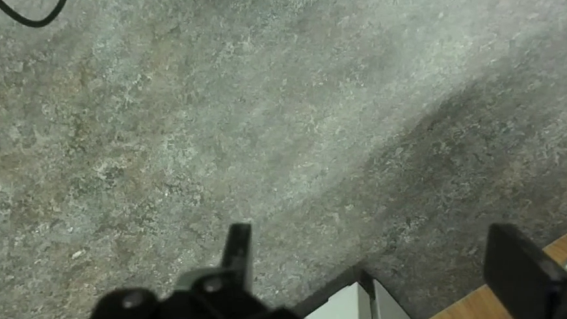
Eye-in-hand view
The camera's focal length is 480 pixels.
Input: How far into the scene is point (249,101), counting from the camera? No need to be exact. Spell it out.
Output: forty-one inches
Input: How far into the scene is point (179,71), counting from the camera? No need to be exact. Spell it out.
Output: forty-one inches
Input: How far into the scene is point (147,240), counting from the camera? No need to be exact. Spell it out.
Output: forty-five inches
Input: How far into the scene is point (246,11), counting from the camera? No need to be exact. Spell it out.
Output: thirty-nine inches
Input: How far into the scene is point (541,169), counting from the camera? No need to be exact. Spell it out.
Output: thirty-seven inches
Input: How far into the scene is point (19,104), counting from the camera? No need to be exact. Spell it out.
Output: forty-four inches
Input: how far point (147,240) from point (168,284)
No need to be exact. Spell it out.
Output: five inches
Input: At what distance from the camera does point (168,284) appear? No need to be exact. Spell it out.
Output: forty-six inches
